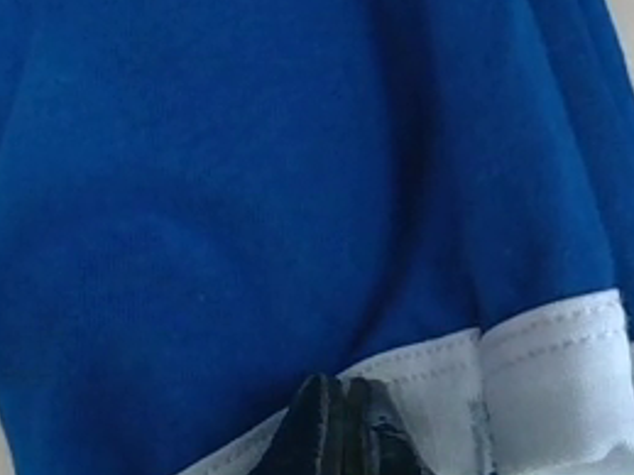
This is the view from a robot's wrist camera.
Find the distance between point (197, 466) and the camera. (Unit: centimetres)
15.5 centimetres

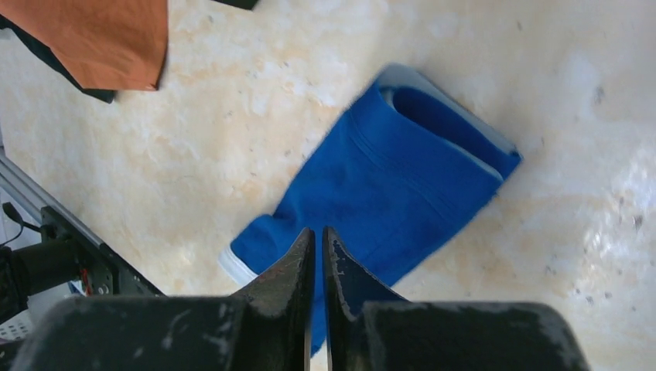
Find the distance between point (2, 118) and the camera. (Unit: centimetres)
53.0 centimetres

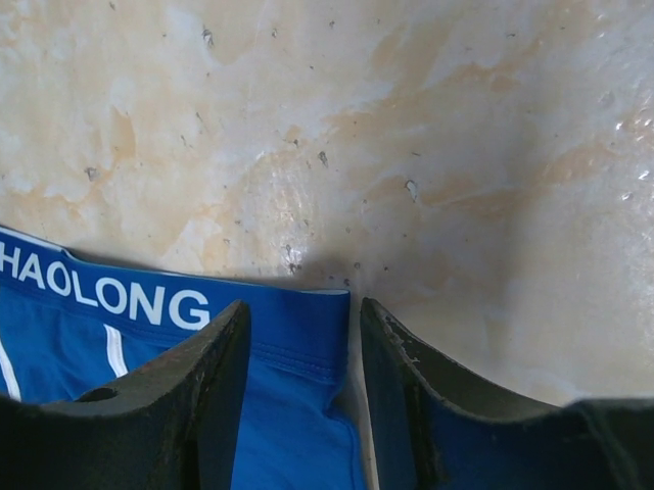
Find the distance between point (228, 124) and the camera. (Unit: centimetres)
15.3 centimetres

